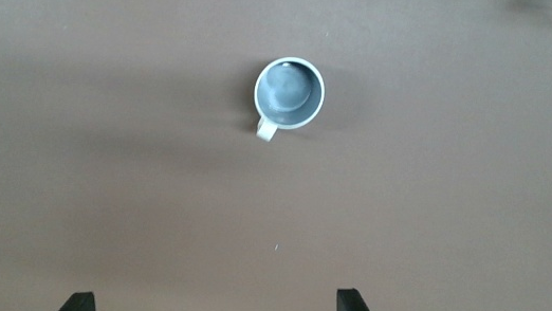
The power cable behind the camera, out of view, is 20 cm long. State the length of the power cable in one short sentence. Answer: The power cable is 20 cm long.
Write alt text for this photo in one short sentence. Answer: A pale mug seen from above on a plain brownish surface, with dark gripper tips at the bottom edge.
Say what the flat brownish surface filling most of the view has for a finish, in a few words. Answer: Smooth and mostly plain
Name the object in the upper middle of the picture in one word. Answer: Mug
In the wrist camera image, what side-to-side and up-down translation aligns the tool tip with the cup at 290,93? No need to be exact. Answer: Right: 8 cm; up: 9 cm.
